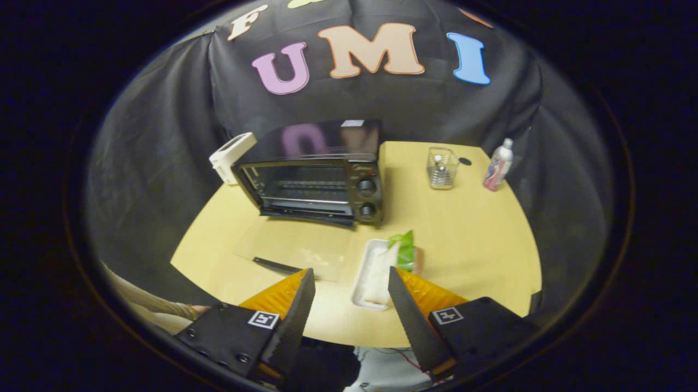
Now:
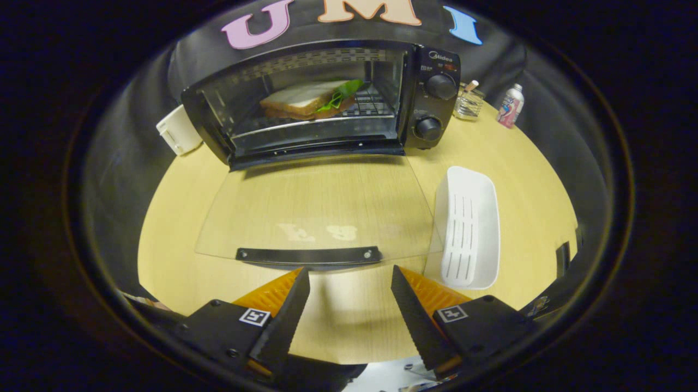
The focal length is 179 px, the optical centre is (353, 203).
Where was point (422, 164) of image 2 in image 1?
[370, 232]
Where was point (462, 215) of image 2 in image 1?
[374, 269]
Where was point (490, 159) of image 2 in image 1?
[439, 229]
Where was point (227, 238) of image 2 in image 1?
[251, 249]
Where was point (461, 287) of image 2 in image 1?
[354, 310]
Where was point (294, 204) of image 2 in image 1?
[289, 242]
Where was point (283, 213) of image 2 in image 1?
[282, 245]
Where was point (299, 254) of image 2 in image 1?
[281, 267]
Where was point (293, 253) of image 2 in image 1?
[279, 266]
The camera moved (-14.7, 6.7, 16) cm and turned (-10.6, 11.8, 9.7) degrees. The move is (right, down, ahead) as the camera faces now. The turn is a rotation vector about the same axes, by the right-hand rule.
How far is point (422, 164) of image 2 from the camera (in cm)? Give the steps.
Match in image 1: (370, 232)
Lens distortion: too large to triangulate
Estimated depth ≈ 26.0 cm
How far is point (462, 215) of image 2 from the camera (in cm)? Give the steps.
Match in image 1: (374, 269)
Lens distortion: too large to triangulate
Estimated depth ≈ 19.6 cm
